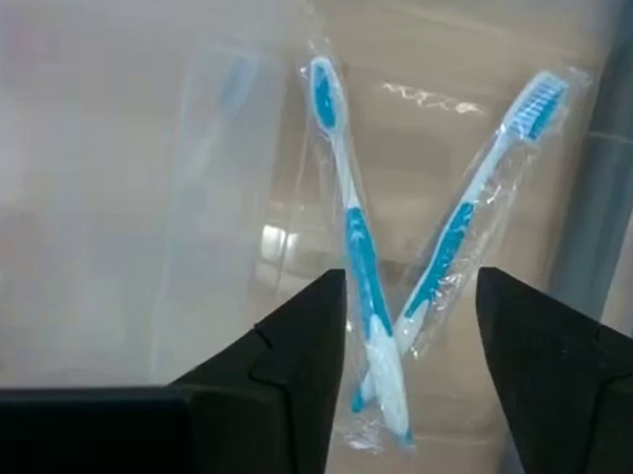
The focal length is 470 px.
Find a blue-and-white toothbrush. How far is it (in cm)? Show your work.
Position in the image: (327, 96)
Edges: (318, 58), (401, 443)
Span in the image = sqrt((401 - 318)^2 + (443 - 58)^2) = 394 px
Actual span: about 18.1 cm
Depth = focal length * actual span / span in the image = 470 * 18.1 / 394 = 21.6 cm
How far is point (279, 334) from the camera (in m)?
0.072
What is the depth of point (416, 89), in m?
0.207
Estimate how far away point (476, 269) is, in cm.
22.7
